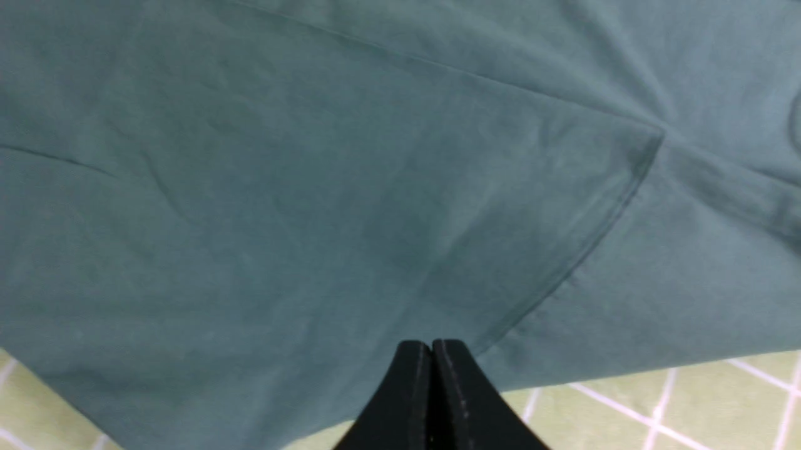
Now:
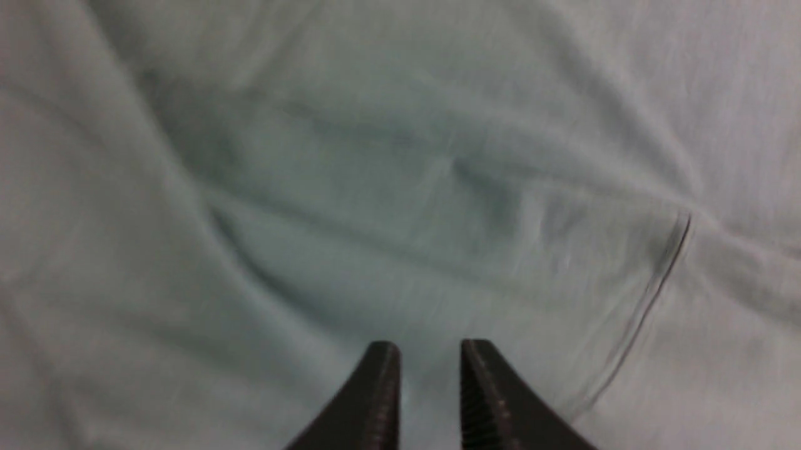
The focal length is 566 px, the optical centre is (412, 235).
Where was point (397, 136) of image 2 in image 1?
[422, 51]
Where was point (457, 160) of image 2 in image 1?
[472, 74]
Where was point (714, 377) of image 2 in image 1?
[678, 261]
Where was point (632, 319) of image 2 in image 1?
[612, 209]
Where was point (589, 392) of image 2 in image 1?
[573, 264]
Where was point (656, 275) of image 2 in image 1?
[634, 176]
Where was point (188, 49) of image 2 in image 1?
out of view
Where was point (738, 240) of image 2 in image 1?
[702, 157]
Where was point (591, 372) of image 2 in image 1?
[575, 249]
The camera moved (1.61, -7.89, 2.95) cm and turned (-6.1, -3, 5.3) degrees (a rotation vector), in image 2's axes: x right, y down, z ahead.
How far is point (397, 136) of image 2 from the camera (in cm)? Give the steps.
In image 1: (422, 51)
Lens distortion: small
Corrected for the turn = (422, 51) rotated by (6.1, 3, -5.3) degrees = (432, -20)
Shift in y = -20 - 136 = -156 px
Pixels from centre = -20 - 235 = -255 px
Depth = (focal length * move down - pixels from centre * move ahead) / shift = (566 * (-7.89) - (-255) * 2.95) / (-156) = (-4465.74 - (-752.25)) / (-156) = -3713.49 / (-156) = 23.8 cm
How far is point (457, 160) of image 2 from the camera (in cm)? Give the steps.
In image 1: (472, 74)
Lens distortion: small
Corrected for the turn = (472, 74) rotated by (6.1, 3, -5.3) degrees = (486, -1)
Shift in y = -1 - 160 = -161 px
Pixels from centre = -1 - 235 = -236 px
Depth = (focal length * move down - pixels from centre * move ahead) / shift = (566 * (-7.89) - (-236) * 2.95) / (-161) = (-4465.74 - (-696.2)) / (-161) = -3769.54 / (-161) = 23.4 cm
